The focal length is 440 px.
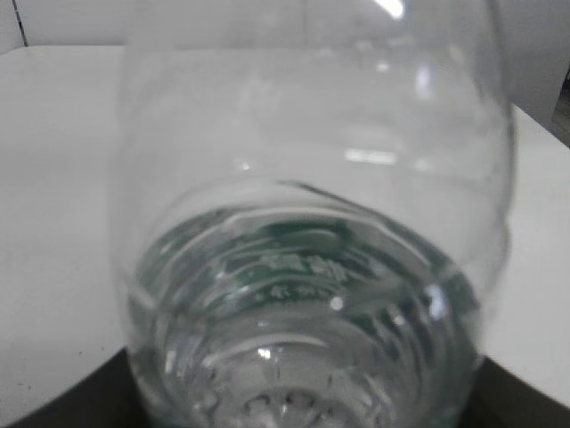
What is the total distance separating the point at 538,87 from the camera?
460mm

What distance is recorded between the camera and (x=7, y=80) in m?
0.391

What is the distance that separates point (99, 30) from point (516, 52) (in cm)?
44.7

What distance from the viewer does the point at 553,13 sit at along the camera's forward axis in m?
0.420

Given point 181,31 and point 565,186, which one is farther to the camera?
point 181,31

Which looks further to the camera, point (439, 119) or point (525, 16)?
point (525, 16)

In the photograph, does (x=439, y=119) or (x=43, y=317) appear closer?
(x=43, y=317)

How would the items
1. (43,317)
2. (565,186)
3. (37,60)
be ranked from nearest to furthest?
(43,317) < (565,186) < (37,60)

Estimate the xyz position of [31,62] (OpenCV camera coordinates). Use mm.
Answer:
(-252, -136, 439)

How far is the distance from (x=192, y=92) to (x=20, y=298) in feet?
0.699

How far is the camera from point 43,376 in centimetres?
14.1

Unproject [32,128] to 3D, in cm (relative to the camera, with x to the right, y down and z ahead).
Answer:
(-17.4, -4.9, 30.4)

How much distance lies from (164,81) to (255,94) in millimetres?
78

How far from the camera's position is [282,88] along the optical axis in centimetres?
35.3

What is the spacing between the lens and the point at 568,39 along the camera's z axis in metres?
0.434

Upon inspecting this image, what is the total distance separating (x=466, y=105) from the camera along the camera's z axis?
1.059 feet

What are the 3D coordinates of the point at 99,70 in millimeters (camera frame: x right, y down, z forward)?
(-175, -121, 417)

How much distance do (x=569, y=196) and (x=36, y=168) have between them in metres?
0.291

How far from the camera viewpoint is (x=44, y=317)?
161 millimetres

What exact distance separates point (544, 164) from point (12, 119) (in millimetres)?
355

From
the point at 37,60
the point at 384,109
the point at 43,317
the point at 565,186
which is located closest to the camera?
the point at 43,317

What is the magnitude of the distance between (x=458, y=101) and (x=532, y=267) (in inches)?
7.08

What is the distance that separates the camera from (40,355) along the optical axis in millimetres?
147
